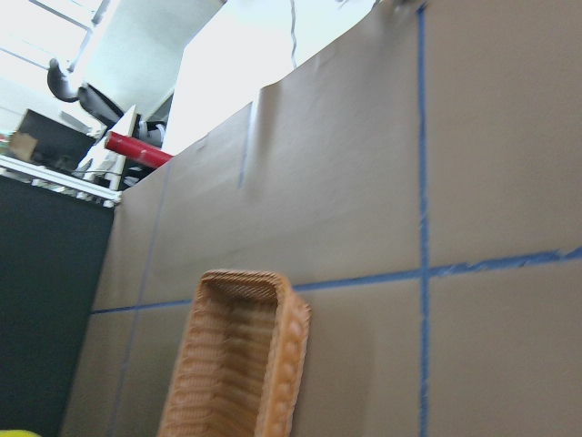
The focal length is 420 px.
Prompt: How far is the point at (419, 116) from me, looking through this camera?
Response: Estimated at 19.6 in.

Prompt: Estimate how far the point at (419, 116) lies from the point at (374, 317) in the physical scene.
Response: It's about 9.4 in.

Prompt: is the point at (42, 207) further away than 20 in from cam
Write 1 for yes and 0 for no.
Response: 1

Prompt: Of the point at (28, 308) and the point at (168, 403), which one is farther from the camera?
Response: It would be the point at (28, 308).

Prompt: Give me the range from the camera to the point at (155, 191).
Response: It's about 46.7 in away.

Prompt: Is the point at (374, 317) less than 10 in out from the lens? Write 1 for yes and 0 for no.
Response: 0

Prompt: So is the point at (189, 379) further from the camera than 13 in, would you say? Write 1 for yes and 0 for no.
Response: 1

